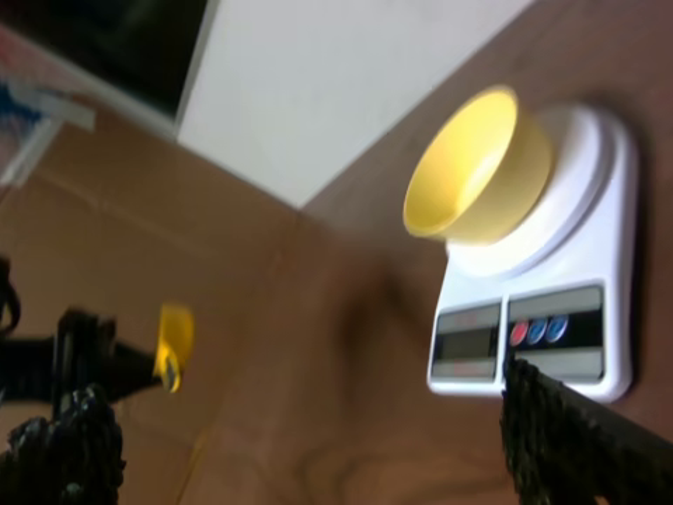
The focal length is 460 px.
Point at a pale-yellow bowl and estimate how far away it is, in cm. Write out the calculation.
Pixel: (498, 170)
Edge pixels: (430, 238), (529, 114)
Size in the image = √((529 − 430)² + (238 − 114)²) = 159 px
Real size ≈ 10.3 cm
Distance from the camera = focal length × real size ÷ size in the image = 460 × 10.3 ÷ 159 = 29.8 cm
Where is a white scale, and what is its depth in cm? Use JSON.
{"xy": [536, 292], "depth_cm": 29.0}
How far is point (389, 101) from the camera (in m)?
0.759
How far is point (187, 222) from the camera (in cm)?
106.9
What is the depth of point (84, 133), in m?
1.033
